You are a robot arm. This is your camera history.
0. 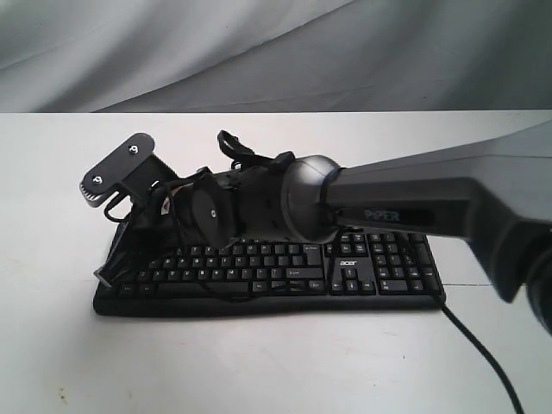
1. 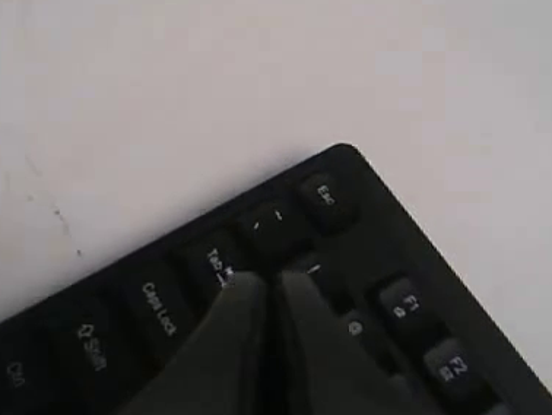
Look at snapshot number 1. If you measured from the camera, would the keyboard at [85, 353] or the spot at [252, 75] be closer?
That would be the keyboard at [85, 353].
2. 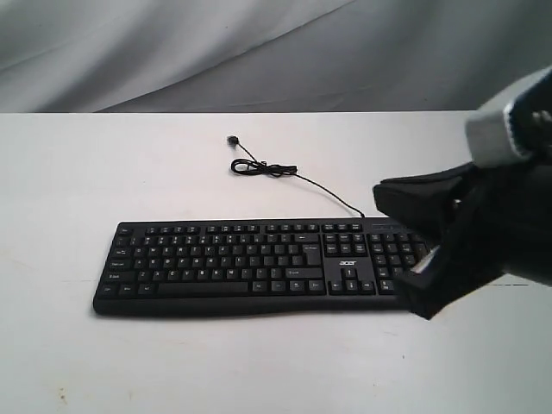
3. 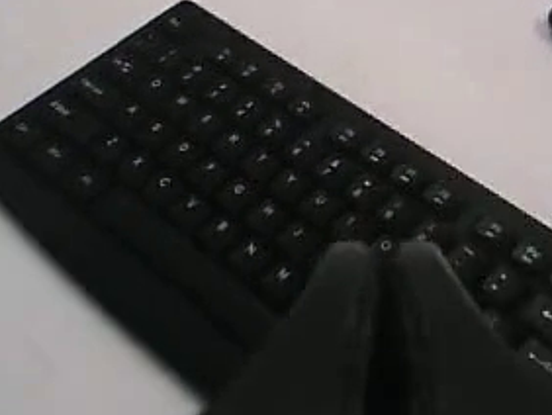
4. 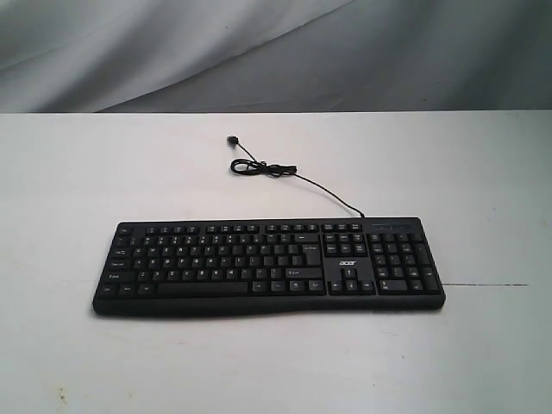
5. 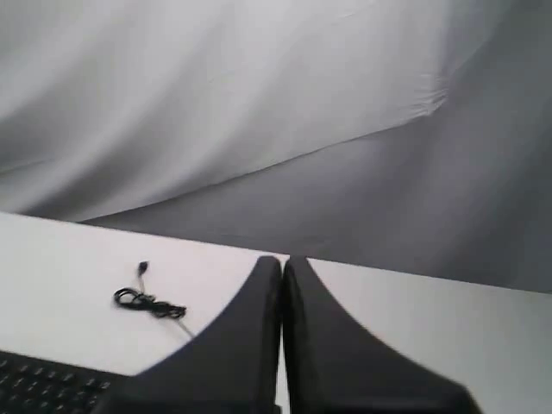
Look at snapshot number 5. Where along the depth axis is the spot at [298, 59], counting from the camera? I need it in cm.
It's roughly 84.1 cm from the lens.
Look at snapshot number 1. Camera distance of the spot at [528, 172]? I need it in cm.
That's 24.7 cm.
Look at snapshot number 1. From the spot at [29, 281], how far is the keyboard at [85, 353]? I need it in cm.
~3.8 cm
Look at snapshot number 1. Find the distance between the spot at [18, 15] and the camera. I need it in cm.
Depth: 25.1 cm.
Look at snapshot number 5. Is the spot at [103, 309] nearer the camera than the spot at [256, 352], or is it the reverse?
The spot at [256, 352], I think.
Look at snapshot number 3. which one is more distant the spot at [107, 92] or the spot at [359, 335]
The spot at [107, 92], it's more distant.
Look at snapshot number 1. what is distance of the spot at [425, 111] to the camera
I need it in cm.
Roughly 25.4 cm.
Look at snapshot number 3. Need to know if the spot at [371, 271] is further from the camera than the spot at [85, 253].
no
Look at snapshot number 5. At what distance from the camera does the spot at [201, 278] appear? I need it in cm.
That's 68.2 cm.
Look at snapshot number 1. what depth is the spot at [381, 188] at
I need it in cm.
That's 21.4 cm.
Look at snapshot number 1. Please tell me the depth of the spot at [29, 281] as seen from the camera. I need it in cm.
20.8 cm or so.
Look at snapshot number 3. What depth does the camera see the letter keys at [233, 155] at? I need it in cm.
The camera is 44.8 cm from the letter keys at [233, 155].
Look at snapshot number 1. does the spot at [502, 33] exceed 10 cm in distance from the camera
yes
